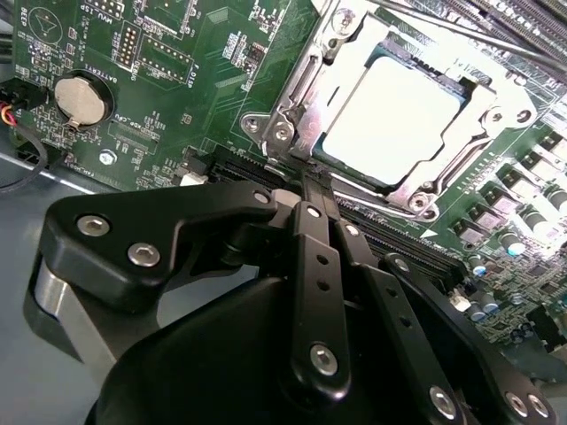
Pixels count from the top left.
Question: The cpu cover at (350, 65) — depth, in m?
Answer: around 0.125 m

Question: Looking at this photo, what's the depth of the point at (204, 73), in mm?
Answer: around 137 mm

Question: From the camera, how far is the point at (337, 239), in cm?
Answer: around 11.6 cm

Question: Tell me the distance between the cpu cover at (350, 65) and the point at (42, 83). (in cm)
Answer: around 12.5 cm

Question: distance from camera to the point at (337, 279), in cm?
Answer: around 8.7 cm

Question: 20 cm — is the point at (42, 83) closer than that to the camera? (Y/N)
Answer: Y

